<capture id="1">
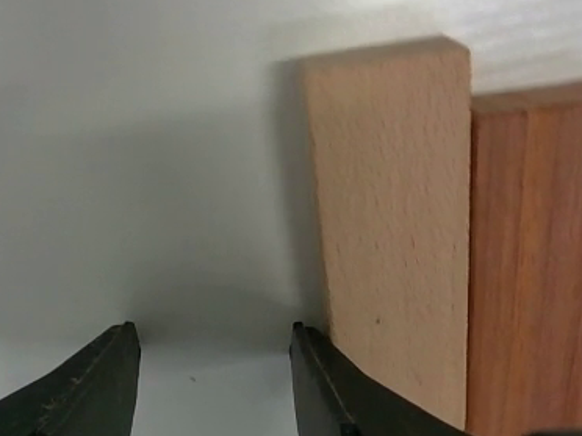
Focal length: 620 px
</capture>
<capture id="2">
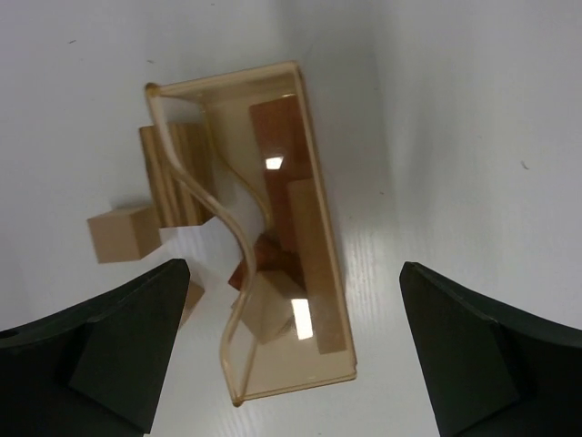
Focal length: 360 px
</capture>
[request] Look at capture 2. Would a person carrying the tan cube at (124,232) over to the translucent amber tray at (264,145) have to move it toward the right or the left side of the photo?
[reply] right
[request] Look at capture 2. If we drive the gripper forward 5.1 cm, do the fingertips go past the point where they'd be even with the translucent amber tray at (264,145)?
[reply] no
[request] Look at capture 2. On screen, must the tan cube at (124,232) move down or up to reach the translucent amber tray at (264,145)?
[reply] up
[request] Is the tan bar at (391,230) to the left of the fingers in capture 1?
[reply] no
